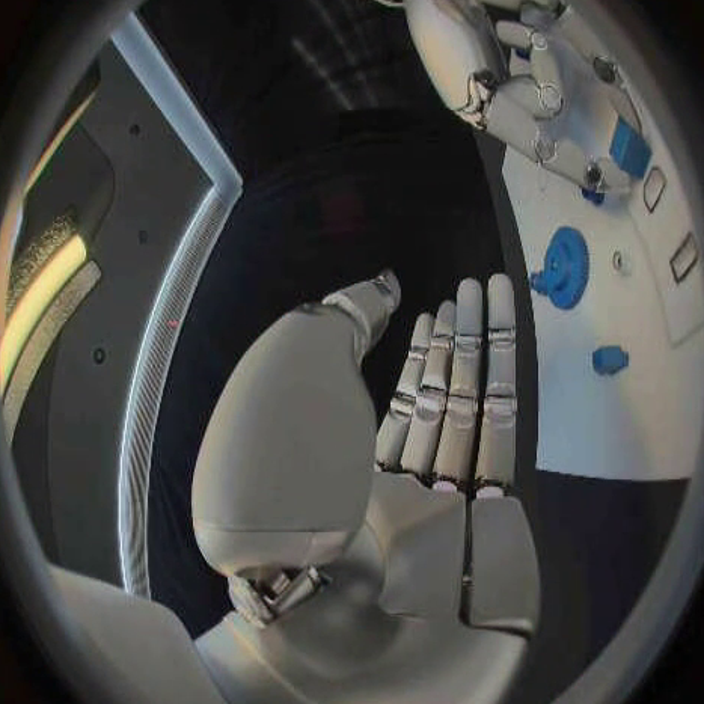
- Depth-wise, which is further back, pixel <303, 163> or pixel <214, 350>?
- pixel <303, 163>
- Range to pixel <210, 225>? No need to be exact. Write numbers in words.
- one hundred thirteen centimetres
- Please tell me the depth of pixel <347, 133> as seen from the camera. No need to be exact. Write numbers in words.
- ninety-five centimetres
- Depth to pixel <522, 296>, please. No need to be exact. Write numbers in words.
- twenty-two centimetres
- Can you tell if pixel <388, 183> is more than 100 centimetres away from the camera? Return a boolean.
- false
